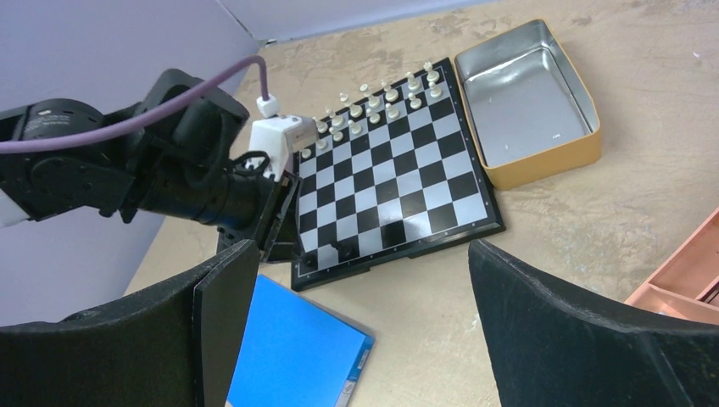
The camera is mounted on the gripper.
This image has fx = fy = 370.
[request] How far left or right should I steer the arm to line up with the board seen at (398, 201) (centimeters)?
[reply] right: 4.1
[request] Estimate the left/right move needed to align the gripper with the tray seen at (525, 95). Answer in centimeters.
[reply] right: 19.9
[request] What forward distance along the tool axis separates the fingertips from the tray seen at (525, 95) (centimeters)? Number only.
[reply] 31.3
